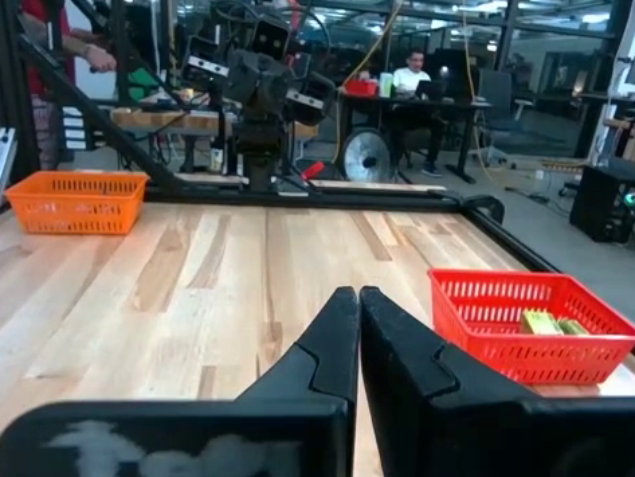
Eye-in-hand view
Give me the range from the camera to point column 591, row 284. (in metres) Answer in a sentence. It's roughly 2.54m from the lens.
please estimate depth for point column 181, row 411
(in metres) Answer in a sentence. It's 0.04m away.
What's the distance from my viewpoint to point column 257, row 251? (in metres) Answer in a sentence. It's 0.57m away.
